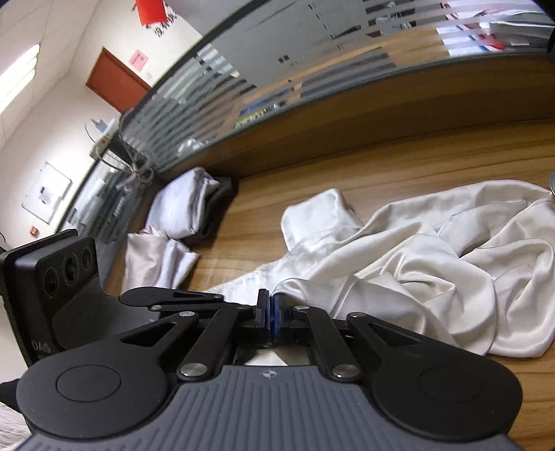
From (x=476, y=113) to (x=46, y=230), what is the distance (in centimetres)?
372.5

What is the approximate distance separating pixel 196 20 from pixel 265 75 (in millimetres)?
1926

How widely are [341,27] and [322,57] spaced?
0.066 metres

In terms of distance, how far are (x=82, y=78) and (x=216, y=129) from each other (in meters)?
3.559

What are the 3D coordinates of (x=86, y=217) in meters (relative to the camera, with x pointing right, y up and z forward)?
(-0.558, 0.048, 0.650)

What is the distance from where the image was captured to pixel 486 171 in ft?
0.943

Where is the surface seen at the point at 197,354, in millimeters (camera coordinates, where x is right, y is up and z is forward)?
(-20, -33, 64)

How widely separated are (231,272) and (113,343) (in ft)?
1.589

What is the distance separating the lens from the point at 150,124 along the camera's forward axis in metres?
0.588

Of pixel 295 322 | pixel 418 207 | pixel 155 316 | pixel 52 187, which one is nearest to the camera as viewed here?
pixel 295 322

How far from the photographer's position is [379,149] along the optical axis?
44.9 cm

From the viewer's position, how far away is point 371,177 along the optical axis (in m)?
0.432

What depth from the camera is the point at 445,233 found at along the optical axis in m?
0.281

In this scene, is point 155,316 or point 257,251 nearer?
point 155,316

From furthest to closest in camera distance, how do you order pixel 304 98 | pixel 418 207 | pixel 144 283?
pixel 144 283, pixel 304 98, pixel 418 207

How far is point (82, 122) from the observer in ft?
8.441

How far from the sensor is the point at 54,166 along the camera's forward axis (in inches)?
92.94

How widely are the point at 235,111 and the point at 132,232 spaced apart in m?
0.503

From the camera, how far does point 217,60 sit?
1.288 ft

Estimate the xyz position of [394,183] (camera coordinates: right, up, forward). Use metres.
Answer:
(0.207, 0.083, 0.394)

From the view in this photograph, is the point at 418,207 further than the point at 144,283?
No

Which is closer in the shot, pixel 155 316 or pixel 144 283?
pixel 155 316

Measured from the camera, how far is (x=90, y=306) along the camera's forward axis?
0.462 feet
